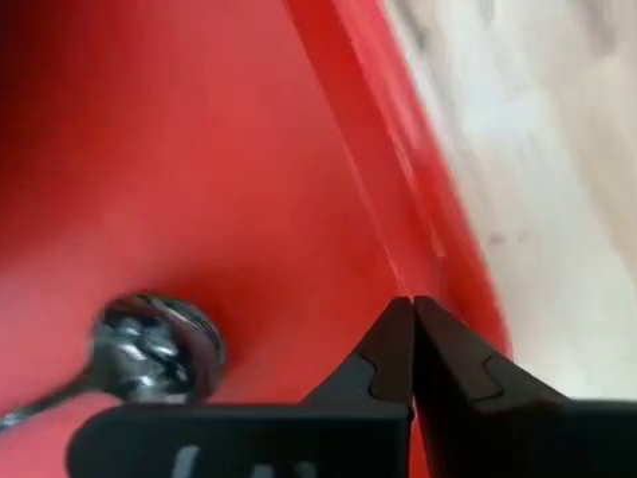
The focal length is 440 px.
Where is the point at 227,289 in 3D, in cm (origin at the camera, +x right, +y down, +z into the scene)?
(-2.8, 1.6, 13.8)

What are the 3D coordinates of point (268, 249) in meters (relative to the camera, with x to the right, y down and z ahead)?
(-0.015, 0.003, 0.135)

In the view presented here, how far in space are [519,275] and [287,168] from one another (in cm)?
7.5

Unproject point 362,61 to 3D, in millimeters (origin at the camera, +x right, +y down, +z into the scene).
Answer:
(13, -50, 123)

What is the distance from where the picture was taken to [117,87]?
0.441ft

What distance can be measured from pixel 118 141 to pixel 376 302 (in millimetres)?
92

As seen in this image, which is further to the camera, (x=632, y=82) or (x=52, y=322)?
(x=52, y=322)

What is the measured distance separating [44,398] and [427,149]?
14.8 centimetres

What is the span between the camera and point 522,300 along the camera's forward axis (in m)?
0.121

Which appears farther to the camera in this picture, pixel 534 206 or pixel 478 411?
pixel 534 206

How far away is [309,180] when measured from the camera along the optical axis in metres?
0.130

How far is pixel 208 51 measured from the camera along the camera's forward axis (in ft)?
0.421

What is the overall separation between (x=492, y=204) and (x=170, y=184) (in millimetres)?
96

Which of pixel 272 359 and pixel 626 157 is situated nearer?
pixel 626 157

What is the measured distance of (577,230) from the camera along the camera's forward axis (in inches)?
4.57

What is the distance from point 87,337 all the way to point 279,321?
0.063 metres

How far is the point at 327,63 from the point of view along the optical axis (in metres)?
0.124

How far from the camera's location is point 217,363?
5.54 inches

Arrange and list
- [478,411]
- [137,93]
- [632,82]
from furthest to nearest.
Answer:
1. [137,93]
2. [632,82]
3. [478,411]

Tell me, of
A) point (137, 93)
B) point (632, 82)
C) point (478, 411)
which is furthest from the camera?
point (137, 93)

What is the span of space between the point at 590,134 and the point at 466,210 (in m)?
0.040

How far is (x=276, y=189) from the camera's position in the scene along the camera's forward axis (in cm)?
13.2

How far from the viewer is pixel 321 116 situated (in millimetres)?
127
